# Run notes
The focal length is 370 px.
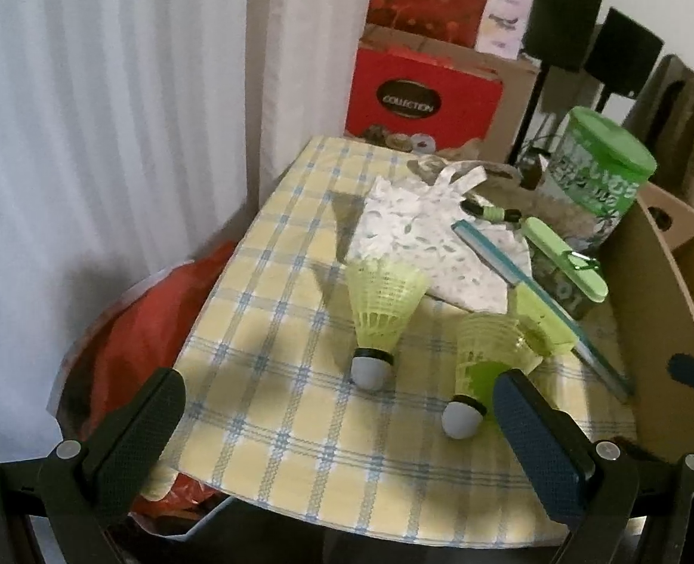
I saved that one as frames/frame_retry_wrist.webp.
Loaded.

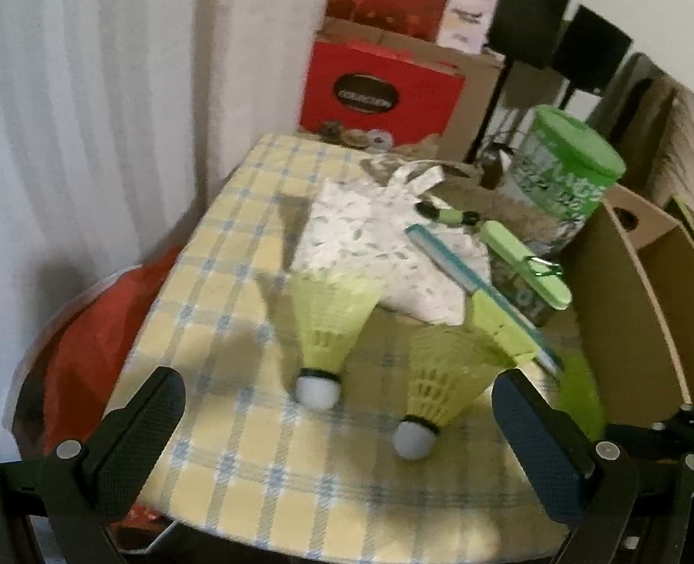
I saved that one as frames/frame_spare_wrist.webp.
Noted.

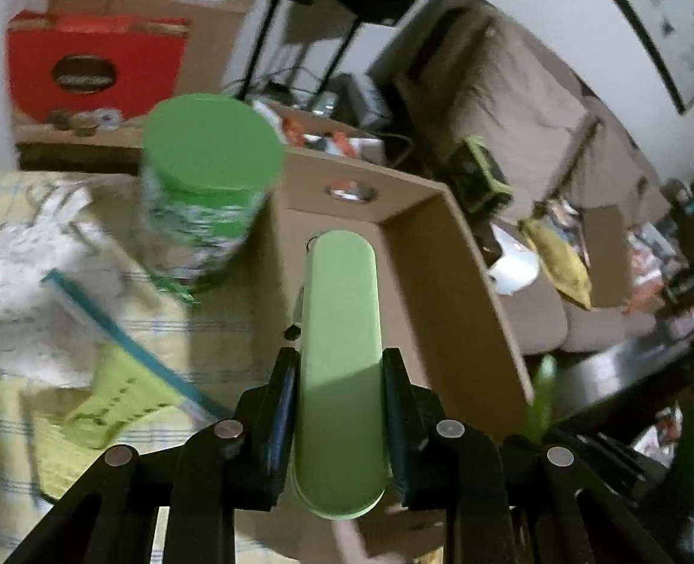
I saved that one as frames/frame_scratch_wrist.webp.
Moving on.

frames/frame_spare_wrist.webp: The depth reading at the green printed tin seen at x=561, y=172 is 261 millimetres.
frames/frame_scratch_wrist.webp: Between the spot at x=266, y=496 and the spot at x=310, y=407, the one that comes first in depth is the spot at x=266, y=496.
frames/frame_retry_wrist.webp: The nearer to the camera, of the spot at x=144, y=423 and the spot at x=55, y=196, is the spot at x=144, y=423.
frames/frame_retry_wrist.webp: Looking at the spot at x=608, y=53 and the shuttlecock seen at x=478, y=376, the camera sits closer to the shuttlecock seen at x=478, y=376.
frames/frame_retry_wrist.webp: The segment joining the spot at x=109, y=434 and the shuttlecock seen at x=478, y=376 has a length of 203 millimetres.
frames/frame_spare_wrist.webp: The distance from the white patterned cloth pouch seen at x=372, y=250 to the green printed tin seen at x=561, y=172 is 176 millimetres.
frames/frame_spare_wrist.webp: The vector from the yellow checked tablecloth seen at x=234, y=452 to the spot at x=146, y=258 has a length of 341 millimetres.
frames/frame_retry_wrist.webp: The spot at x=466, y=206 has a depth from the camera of 346 millimetres.
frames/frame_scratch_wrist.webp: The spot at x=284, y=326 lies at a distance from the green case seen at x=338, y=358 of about 146 millimetres.
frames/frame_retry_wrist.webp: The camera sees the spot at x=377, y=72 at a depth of 569 millimetres.
